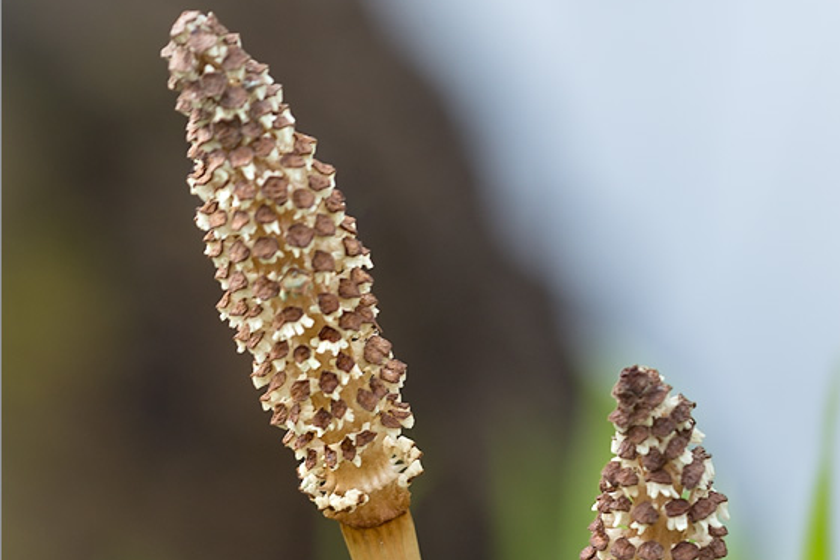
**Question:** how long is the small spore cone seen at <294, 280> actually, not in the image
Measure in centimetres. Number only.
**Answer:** 2.9

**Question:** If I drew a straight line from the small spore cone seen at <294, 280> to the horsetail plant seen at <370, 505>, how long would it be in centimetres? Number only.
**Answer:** 1.5

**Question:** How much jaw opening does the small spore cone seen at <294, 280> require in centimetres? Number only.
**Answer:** 0.8

